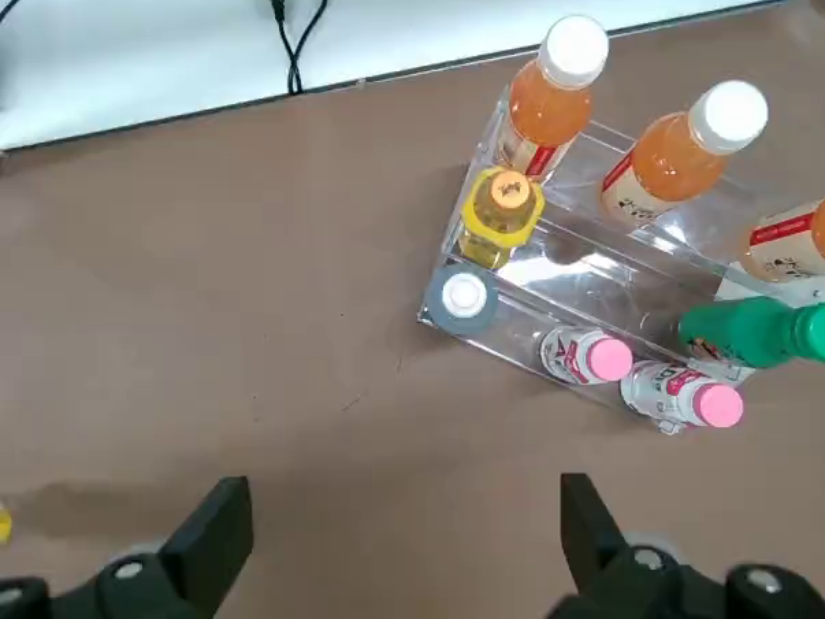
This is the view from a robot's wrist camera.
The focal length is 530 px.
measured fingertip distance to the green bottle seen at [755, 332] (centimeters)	41.2
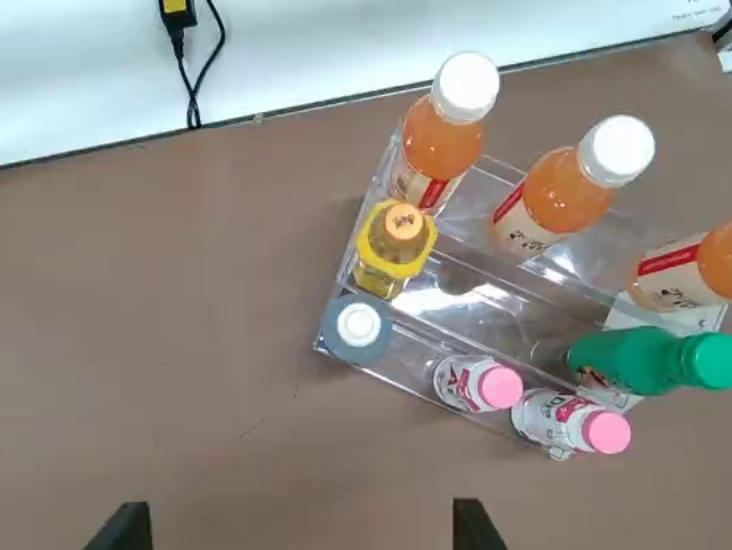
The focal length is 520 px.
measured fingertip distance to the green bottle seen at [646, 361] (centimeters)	41.1
